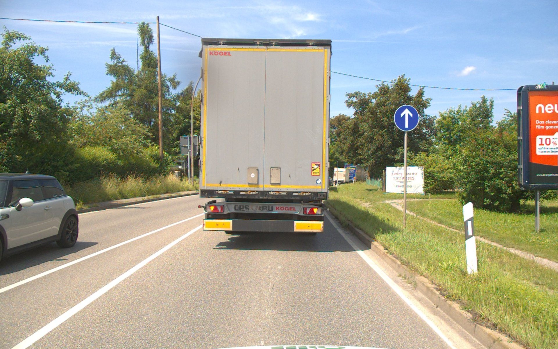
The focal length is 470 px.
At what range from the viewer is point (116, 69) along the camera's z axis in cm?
4027

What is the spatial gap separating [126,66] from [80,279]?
3682 cm

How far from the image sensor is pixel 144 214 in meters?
16.6

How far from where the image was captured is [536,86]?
13.3m

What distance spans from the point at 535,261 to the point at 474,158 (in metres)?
11.3

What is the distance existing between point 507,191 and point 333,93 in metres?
12.4

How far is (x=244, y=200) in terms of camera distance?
1141cm

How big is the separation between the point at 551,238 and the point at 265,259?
8.31 metres

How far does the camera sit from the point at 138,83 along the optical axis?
40.7 m

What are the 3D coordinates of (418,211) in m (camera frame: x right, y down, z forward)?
(5.97, 1.70, 20.81)

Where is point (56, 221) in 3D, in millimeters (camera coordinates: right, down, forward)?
(-4219, 881, 8727)

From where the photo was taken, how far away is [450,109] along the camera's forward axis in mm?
67198

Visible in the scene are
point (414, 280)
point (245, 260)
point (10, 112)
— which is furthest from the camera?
point (10, 112)

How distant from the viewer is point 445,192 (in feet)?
102

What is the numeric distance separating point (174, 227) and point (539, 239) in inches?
384

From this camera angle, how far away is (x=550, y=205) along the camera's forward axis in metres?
21.9

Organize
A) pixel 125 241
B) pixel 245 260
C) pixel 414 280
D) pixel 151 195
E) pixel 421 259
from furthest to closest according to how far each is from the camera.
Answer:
pixel 151 195 > pixel 125 241 > pixel 245 260 > pixel 421 259 > pixel 414 280

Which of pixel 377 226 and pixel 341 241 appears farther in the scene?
pixel 377 226

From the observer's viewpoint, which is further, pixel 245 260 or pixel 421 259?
pixel 245 260

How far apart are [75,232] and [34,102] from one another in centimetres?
942

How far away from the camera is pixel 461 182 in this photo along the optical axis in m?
22.0

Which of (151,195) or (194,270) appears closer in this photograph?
(194,270)

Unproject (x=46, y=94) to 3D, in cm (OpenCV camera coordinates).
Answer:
(-872, -269, 1729)
